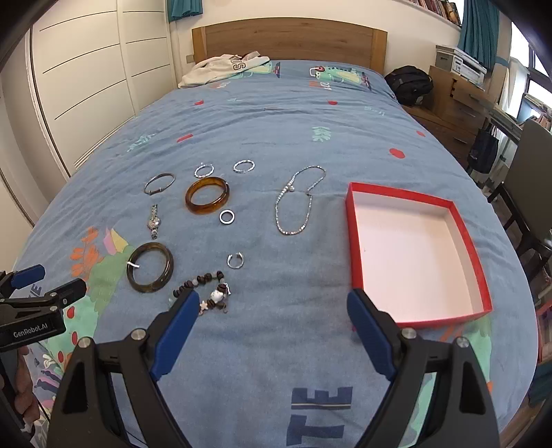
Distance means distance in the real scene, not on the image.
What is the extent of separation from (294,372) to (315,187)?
27.1cm

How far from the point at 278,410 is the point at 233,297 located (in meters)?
0.135

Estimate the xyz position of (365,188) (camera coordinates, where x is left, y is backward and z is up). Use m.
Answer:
(-0.139, -0.292, 0.065)

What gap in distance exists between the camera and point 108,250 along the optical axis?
273mm

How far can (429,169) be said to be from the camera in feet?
1.314

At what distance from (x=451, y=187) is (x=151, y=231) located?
0.617 m

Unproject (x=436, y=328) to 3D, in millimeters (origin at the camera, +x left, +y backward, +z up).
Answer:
(-199, -180, -117)

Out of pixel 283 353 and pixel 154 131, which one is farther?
pixel 154 131

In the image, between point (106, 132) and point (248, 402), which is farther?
point (106, 132)

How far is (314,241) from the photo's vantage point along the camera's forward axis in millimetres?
267

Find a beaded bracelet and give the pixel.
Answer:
(210,291)

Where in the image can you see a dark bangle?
(149,267)

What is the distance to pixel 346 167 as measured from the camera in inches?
15.05

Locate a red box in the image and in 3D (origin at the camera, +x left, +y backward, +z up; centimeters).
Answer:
[414, 253], at (-20.2, -25.2, -3.1)

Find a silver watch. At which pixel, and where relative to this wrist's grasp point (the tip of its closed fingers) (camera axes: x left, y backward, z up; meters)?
(154,221), offset (0.195, -0.178, 0.055)

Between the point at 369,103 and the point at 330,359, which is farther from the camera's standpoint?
the point at 369,103

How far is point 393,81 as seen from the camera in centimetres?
109.8

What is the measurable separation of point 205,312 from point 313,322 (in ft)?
0.393

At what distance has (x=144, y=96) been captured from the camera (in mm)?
1137

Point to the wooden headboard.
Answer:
(290, 38)

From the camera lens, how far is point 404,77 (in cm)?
103.0

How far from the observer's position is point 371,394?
14.8 centimetres

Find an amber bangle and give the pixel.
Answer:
[207, 195]
